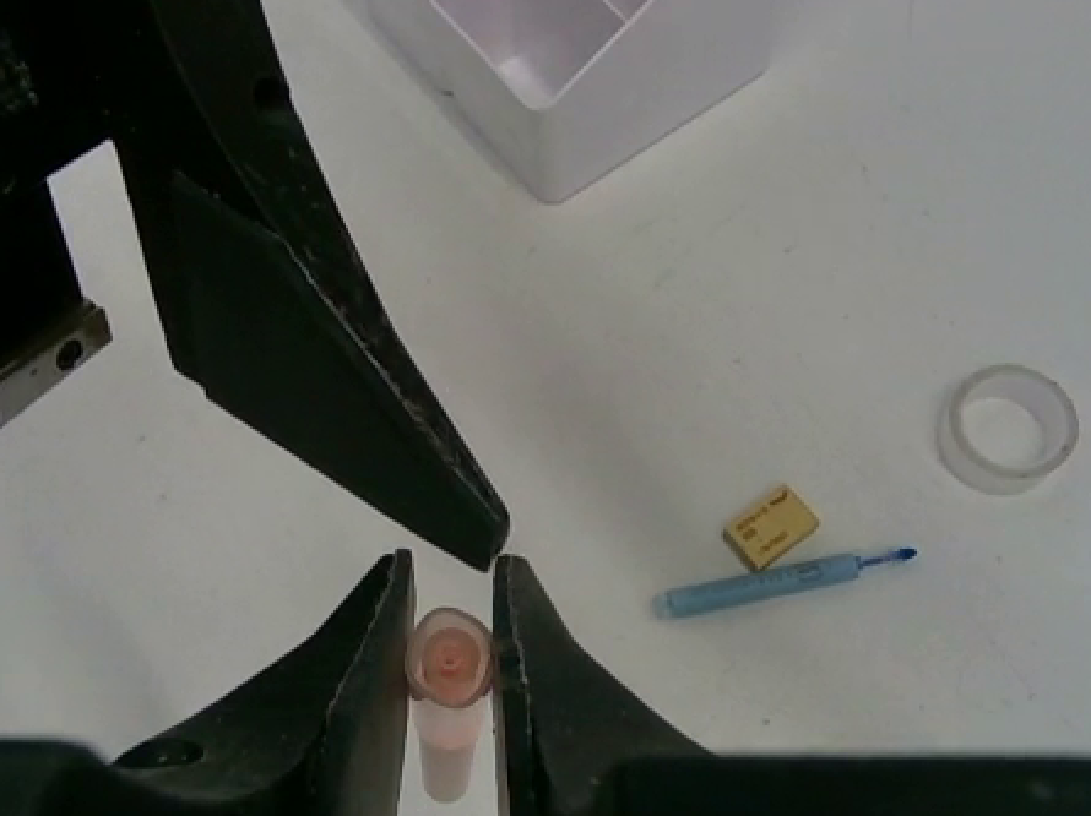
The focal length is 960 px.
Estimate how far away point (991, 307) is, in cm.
42.4
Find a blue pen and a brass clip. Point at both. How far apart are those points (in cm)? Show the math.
Blue pen: pixel (790, 589), depth ≈ 38.4 cm
Brass clip: pixel (771, 523), depth ≈ 38.9 cm
Gap in the image plane ≈ 2.7 cm
Depth gap = 38.9 - 38.4 = 0.5 cm
Straight-line distance = √(gap in the image plane² + depth gap²) = √(2.7² + 0.5²) = 2.7 cm
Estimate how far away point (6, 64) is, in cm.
13.0
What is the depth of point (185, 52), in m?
0.129
